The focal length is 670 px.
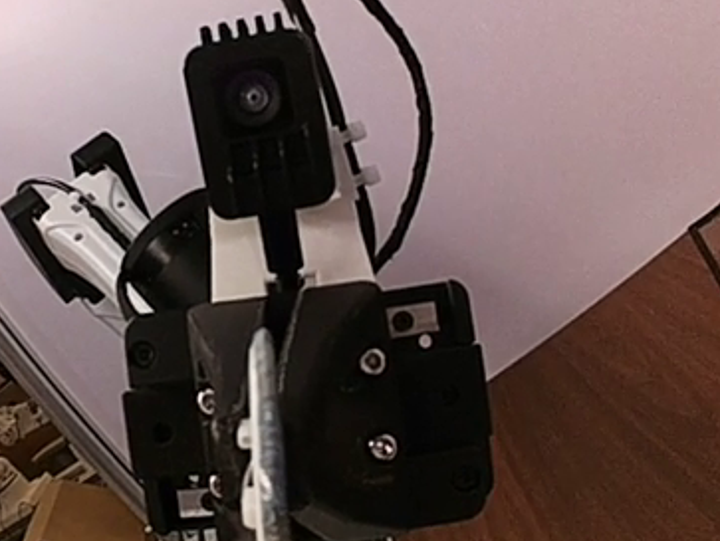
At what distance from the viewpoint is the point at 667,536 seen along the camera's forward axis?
0.402 meters

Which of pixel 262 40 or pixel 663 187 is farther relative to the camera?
pixel 663 187

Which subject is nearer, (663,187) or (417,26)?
(417,26)

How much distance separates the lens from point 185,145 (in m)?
0.689

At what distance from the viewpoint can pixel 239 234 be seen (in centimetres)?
20.1

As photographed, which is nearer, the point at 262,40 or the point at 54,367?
the point at 262,40

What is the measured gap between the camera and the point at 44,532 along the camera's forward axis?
2.422 ft

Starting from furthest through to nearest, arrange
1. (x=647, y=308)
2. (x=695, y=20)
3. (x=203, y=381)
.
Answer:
(x=695, y=20) > (x=647, y=308) > (x=203, y=381)

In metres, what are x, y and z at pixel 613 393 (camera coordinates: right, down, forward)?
(0.228, 0.110, 0.570)

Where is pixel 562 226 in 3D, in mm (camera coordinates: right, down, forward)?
(231, -48, 746)

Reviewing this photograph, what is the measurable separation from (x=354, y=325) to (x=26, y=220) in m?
0.343

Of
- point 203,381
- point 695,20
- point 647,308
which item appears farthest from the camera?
point 695,20

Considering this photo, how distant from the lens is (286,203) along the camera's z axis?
0.181 metres

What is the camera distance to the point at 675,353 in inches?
21.91

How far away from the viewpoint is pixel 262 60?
17.3 cm

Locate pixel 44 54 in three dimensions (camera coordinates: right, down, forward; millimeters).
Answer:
(-340, -236, 651)

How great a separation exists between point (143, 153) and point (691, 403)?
22.94 inches

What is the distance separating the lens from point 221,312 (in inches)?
6.32

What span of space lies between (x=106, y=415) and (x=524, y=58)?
2.103ft

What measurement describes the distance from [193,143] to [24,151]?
196 mm

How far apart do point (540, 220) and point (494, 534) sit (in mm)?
363

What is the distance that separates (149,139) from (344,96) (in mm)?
212

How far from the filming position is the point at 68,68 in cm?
65.8
